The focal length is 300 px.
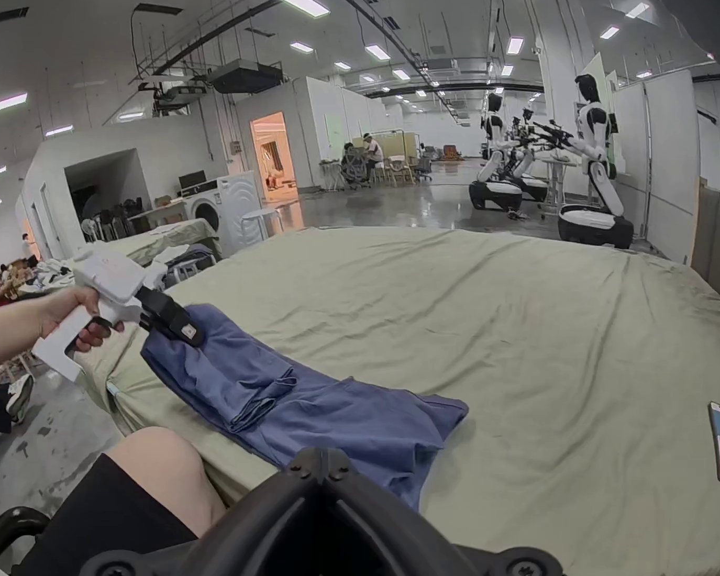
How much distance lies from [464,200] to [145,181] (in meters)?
6.729

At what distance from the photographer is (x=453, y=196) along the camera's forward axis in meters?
5.090

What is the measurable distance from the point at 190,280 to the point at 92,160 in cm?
704.4

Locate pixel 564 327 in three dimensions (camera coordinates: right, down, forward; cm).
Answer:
(40.8, 6.3, 50.7)

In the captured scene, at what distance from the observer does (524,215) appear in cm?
345.5

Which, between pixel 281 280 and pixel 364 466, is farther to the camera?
pixel 281 280

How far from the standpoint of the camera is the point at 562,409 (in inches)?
13.11

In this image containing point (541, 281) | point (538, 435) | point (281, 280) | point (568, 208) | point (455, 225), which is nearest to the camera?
point (538, 435)

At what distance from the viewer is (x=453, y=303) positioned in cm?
62.7

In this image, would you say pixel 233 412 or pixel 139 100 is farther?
pixel 139 100

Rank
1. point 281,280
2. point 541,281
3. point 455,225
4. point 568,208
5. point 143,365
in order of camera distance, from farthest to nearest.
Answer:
point 455,225 > point 568,208 > point 281,280 > point 541,281 > point 143,365

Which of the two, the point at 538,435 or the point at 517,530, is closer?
the point at 517,530

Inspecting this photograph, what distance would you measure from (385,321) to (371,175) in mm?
7408

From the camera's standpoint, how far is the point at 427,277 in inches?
30.30

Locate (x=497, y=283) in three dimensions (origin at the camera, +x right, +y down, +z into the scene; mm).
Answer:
(345, -19, 708)

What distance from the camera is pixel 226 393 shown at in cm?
35.4

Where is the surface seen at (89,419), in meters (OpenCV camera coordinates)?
(-1.269, 0.589, 0.910)

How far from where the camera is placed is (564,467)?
254 mm

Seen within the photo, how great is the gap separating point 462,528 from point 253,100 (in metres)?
9.073

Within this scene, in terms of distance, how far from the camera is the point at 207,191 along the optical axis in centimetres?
259.4

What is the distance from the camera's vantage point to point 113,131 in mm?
4713

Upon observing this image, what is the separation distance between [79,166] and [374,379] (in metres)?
7.979

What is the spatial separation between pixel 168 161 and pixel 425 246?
7570 millimetres
